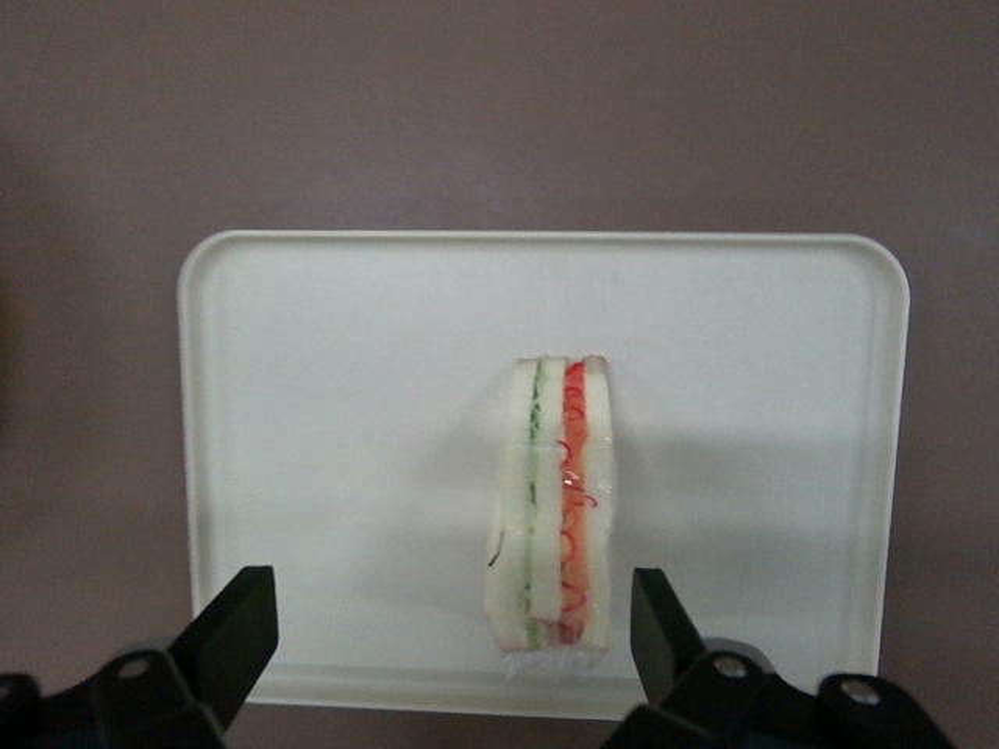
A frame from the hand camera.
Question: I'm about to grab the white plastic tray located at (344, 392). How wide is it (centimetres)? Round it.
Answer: Close to 27 cm.

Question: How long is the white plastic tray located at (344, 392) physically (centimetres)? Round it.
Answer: Maybe 38 cm.

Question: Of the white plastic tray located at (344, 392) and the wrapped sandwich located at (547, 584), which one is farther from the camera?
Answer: I think the white plastic tray.

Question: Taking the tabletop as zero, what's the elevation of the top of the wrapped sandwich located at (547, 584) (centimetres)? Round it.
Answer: Its top is 7 cm up.

